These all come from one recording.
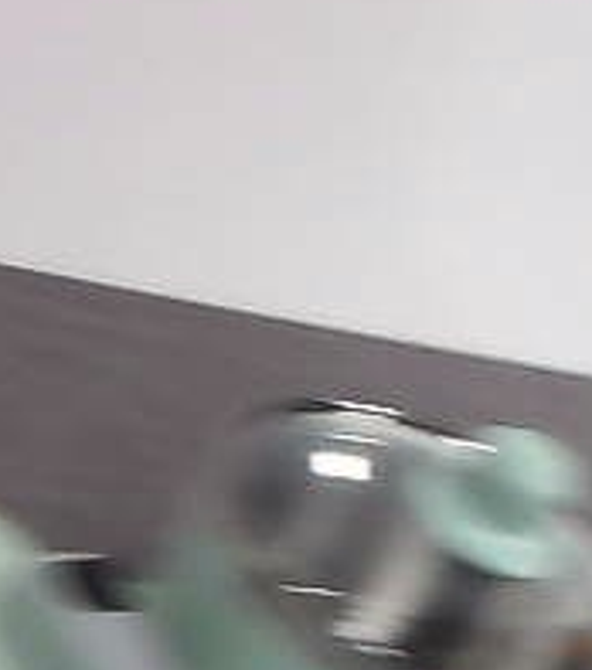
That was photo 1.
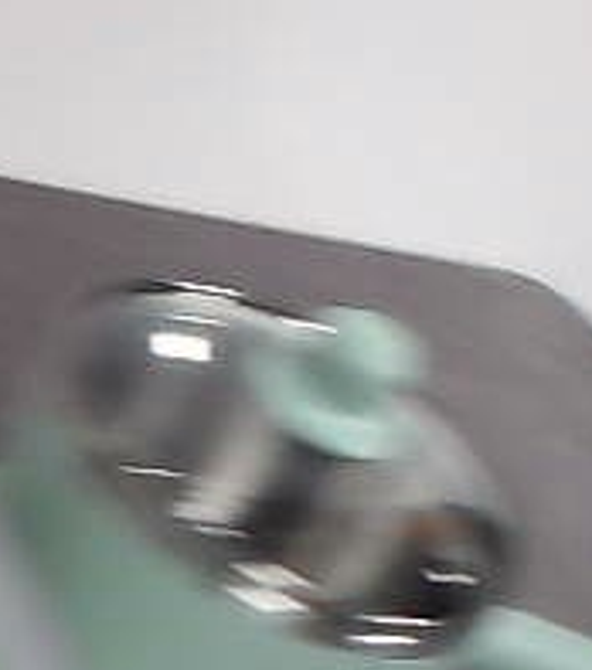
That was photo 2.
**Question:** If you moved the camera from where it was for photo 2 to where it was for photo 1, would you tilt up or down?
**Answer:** up

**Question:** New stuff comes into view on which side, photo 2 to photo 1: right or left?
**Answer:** left

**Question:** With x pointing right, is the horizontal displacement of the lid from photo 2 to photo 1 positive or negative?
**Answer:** positive

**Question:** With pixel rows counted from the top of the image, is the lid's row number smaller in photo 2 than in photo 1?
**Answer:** yes

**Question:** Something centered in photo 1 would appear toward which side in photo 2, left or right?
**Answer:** left

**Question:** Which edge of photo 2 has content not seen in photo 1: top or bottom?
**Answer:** bottom

